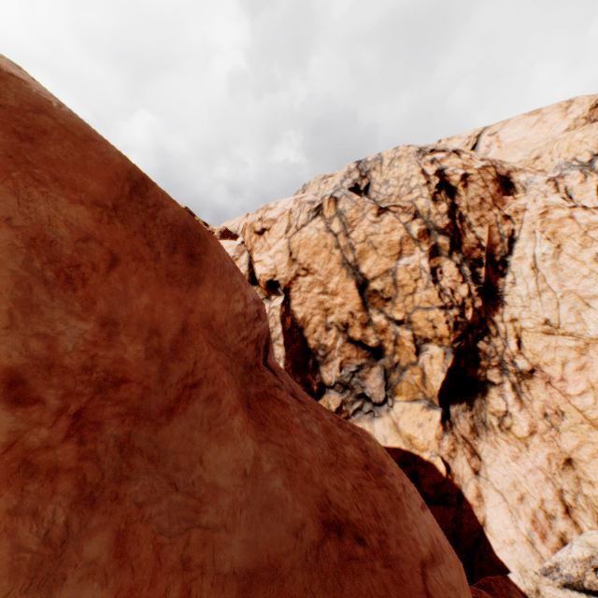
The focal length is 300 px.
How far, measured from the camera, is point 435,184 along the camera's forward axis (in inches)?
757

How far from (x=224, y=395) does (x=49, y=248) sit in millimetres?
1503

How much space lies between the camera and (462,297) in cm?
1745

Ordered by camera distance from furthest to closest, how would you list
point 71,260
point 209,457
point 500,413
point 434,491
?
point 500,413
point 434,491
point 209,457
point 71,260

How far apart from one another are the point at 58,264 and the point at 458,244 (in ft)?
68.2

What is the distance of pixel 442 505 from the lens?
13445mm

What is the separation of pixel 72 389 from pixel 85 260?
70cm

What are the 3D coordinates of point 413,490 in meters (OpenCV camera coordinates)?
(1.63, 2.72, 4.26)

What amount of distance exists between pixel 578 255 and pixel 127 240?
2448 cm

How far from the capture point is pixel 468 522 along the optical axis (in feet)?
42.6

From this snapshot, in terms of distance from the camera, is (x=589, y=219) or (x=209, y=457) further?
(x=589, y=219)

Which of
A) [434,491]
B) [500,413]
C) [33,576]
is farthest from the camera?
[500,413]

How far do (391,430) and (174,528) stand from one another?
18.4 metres

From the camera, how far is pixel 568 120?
43625 millimetres

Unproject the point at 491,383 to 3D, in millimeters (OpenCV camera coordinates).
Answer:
(11091, 4861, 17188)

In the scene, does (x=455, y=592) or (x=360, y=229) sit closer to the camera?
(x=455, y=592)

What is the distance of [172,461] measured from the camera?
1832 mm

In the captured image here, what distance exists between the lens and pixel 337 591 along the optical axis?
199cm

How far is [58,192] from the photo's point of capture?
162 centimetres

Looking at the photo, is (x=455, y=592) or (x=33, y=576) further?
(x=455, y=592)

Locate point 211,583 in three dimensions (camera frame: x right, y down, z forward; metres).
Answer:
(-0.47, 1.52, 1.60)

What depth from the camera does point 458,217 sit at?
19.2 meters

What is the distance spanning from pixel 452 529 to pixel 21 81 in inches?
701
